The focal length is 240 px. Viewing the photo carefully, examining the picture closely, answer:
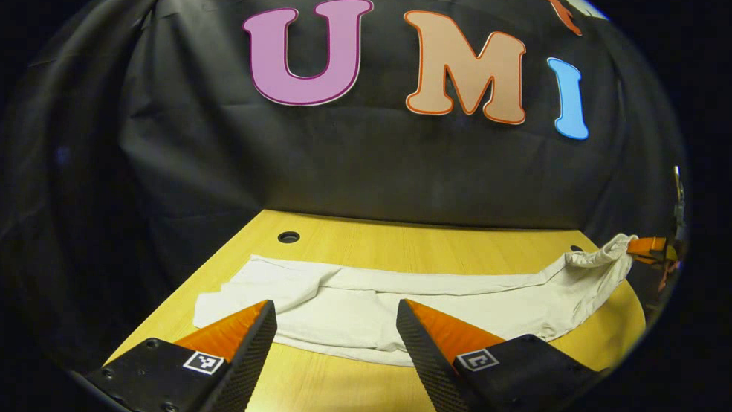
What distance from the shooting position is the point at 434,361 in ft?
0.25

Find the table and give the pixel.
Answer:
[337,407]

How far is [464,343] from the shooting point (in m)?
0.08

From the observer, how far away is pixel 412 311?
0.397 ft

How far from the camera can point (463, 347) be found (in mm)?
80

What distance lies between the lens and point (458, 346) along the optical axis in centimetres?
8.2

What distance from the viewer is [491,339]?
8.3 cm

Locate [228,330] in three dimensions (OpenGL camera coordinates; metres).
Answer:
(-0.063, -0.069, -0.085)

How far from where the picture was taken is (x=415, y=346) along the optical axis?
0.332 ft

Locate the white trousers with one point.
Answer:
(381, 310)

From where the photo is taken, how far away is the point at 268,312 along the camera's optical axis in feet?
0.37
